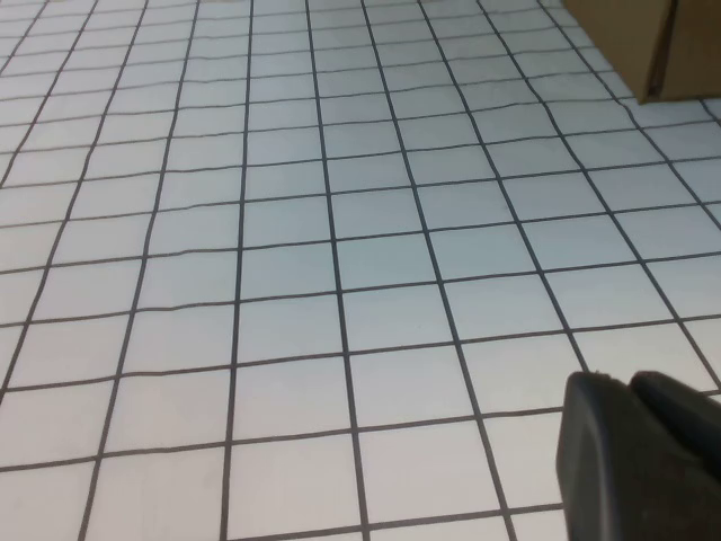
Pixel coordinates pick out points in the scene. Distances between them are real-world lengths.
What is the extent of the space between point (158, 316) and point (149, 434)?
6.3 centimetres

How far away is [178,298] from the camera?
31.3 centimetres

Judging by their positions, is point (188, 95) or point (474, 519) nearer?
point (474, 519)

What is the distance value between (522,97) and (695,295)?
0.613 feet

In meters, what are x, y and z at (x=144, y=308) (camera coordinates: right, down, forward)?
(-0.094, 0.013, 0.309)

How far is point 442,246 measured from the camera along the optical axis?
33.3 cm

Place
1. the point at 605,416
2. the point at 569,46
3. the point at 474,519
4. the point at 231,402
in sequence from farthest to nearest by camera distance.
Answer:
the point at 569,46 → the point at 231,402 → the point at 474,519 → the point at 605,416

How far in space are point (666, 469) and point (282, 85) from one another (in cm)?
42.0

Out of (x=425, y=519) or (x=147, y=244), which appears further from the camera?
(x=147, y=244)

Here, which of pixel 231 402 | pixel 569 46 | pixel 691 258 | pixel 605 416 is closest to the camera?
pixel 605 416

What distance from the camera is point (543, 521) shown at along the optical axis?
22.7cm

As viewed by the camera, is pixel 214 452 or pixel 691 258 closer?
pixel 214 452

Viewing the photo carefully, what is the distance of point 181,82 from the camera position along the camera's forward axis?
0.47 meters

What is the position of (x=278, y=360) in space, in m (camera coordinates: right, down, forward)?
(-0.031, 0.033, 0.283)

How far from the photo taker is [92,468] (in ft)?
0.81

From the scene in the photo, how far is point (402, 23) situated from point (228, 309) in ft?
1.05

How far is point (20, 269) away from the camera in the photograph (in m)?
0.33

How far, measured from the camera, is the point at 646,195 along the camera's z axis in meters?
0.36

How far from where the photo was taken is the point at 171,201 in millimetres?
370

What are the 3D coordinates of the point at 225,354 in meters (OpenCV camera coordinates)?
(-0.053, 0.031, 0.287)

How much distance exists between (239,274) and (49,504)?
12.7 cm

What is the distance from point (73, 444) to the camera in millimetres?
256

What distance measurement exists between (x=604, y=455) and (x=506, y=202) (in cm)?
28.2
